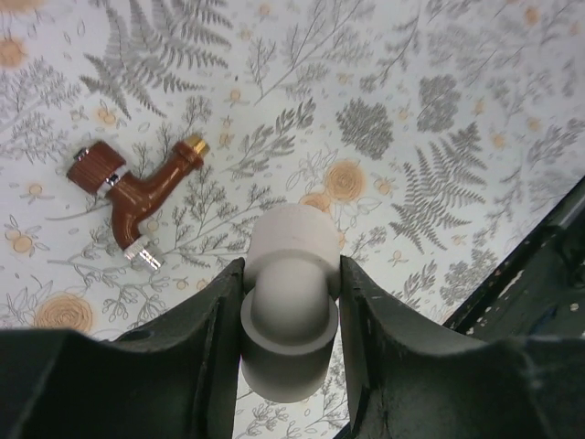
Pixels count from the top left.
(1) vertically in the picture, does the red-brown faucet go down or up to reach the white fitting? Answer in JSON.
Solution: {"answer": "down"}
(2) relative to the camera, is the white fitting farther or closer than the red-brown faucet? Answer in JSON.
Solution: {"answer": "closer"}
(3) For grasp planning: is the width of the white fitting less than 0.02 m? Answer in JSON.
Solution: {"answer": false}
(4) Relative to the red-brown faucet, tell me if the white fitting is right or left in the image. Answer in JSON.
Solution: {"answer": "right"}
